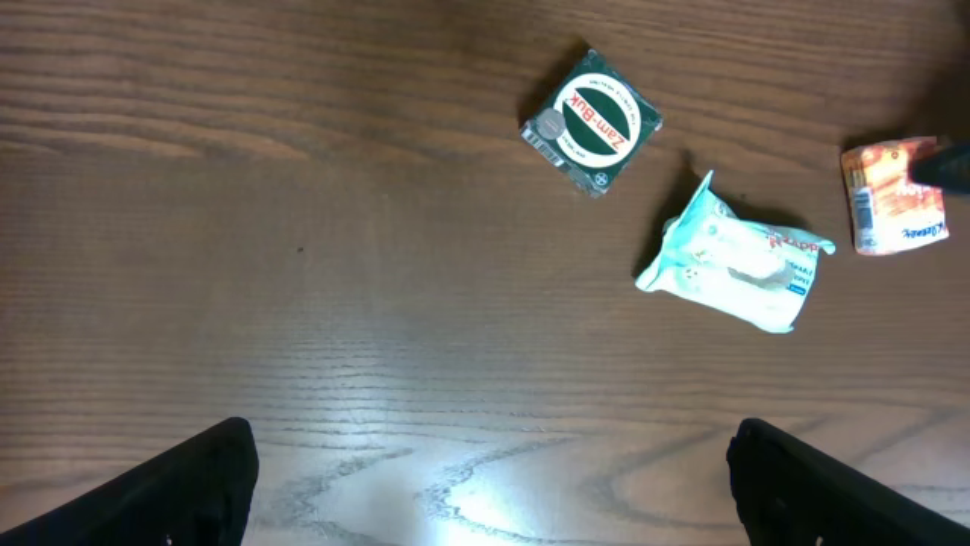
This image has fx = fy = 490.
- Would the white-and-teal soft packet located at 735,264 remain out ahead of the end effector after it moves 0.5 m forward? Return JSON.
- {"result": false}
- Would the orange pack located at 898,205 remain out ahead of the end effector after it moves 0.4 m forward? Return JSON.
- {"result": false}
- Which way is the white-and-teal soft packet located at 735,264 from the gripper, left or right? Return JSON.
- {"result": "right"}
